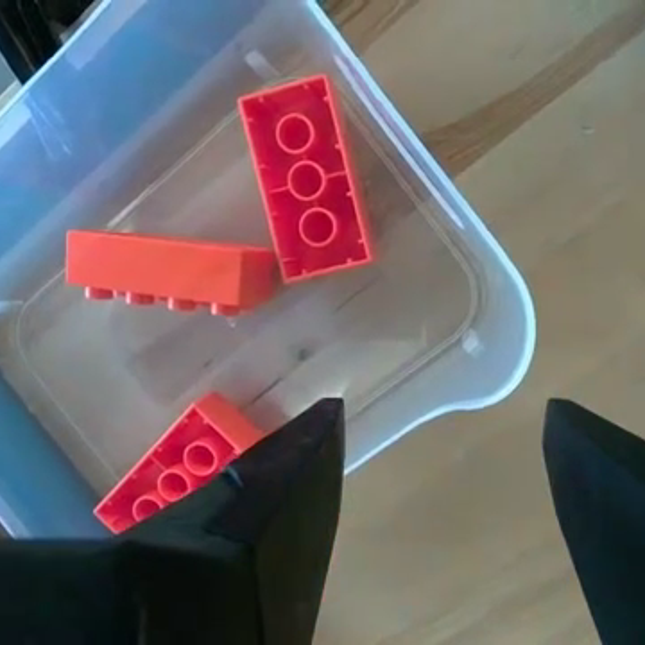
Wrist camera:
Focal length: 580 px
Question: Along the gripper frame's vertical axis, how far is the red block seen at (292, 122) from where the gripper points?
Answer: 5.4 centimeters up.

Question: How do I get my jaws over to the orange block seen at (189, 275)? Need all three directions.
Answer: It's 8.2 centimeters to the left, 0.6 centimeters up and 9.2 centimeters forward.

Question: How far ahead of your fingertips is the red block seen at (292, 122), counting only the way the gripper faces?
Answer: That'd be 11.3 centimeters.

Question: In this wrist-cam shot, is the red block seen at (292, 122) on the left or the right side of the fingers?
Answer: Hmm, left.

